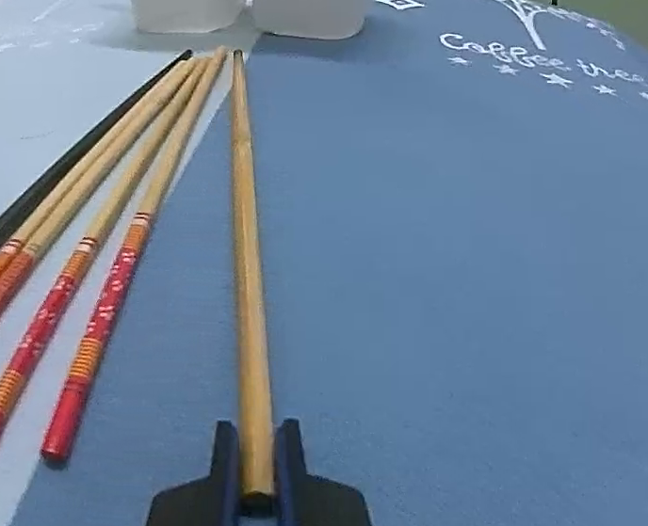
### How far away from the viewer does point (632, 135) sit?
Estimated at 25.6 cm.

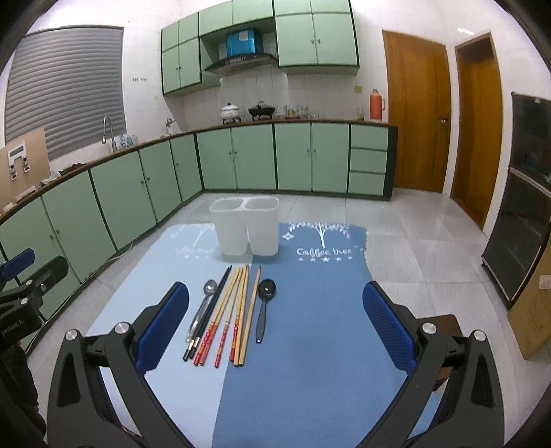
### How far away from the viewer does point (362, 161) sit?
Estimated at 183.6 cm.

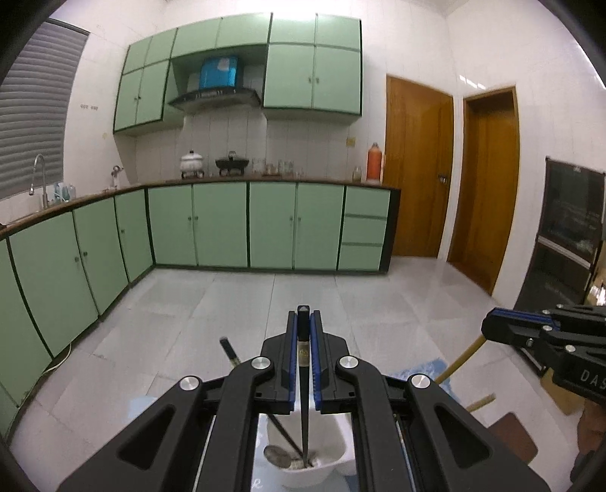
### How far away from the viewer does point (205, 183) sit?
Estimated at 163.5 cm.

